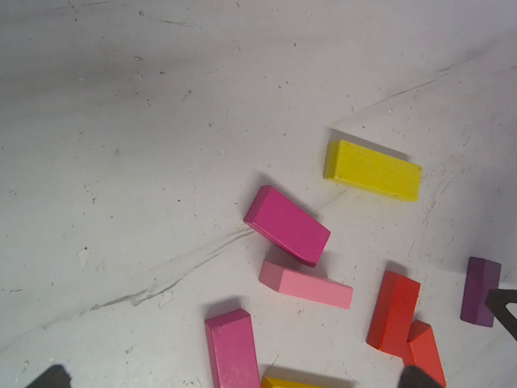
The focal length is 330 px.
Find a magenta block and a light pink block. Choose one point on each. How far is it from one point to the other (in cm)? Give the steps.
Magenta block: pixel (230, 341), depth ≈ 21.3 cm
Light pink block: pixel (289, 282), depth ≈ 21.4 cm
Difference in the image plane ≈ 5.2 cm
Depth difference = 21.4 - 21.3 = 0.1 cm
Total distance = √(difference in the image plane² + depth difference²) = √(5.2² + 0.1²) = 5.2 cm
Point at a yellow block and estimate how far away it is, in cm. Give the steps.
Location: (360, 168)
Opposite edges: (367, 190), (379, 152)
Apparent size = √((379 - 367)² + (190 - 152)²) = 40 px
Real size ≈ 3.0 cm
Depth = focal length · real size / apparent size = 330 · 3.0 / 40 = 24.8 cm
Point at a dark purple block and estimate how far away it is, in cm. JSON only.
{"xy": [484, 269], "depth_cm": 31.6}
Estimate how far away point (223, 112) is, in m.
0.226
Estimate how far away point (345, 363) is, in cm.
26.8
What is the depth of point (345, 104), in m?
0.267
